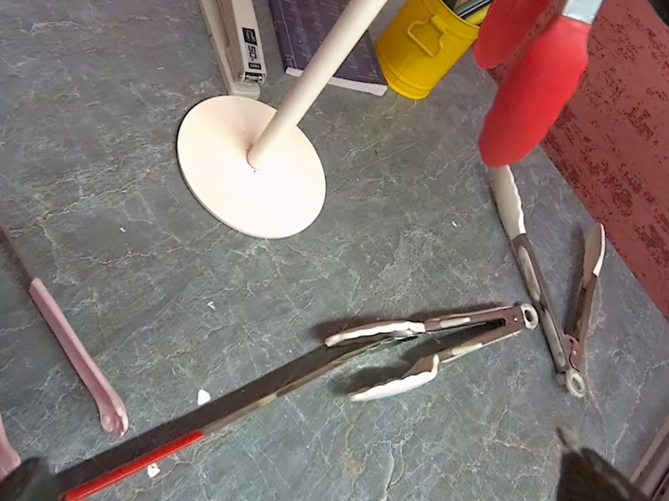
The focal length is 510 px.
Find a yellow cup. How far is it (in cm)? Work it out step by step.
Position in the image: (429, 37)
Opposite edges: (387, 80), (450, 9)
Apparent span = √((450 − 387)² + (80 − 9)²) = 95 px
Real span ≈ 10.6 cm
Depth = focal length × real span / apparent span = 510 × 10.6 / 95 = 56.9 cm
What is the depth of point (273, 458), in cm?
33.3
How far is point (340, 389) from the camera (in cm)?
38.2
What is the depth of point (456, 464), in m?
0.398
